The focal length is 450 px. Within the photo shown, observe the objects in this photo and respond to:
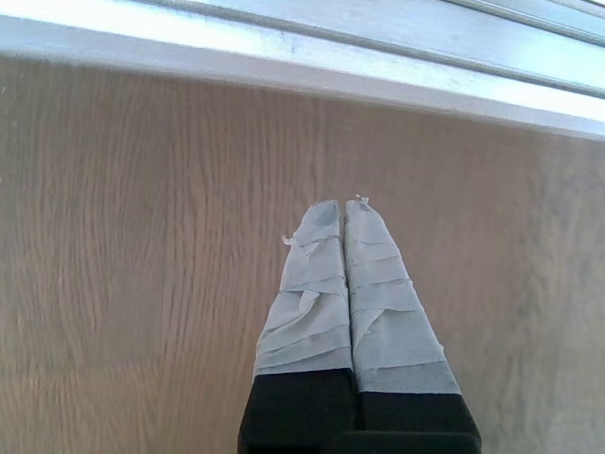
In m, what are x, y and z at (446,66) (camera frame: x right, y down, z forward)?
(0.107, -0.119, 0.342)

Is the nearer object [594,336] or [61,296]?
[61,296]

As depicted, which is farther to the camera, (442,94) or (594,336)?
(594,336)

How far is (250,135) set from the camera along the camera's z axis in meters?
0.36

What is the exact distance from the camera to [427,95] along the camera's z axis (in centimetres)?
35.3

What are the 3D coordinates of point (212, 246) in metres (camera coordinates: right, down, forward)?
(-0.072, 0.016, 0.362)

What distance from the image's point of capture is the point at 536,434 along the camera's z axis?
1.985ft

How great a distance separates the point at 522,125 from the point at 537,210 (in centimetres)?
9.9

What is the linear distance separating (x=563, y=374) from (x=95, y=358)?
0.57 m

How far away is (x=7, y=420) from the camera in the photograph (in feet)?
1.05

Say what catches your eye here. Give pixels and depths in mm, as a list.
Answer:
- brown wood-grain floor [90,259]: 325 mm

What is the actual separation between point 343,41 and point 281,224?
0.497 ft

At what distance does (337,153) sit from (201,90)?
0.12m

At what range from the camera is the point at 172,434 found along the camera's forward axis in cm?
37.8

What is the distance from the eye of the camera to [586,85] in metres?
0.41

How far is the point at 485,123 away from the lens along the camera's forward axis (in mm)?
453

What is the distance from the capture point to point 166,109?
1.072 feet
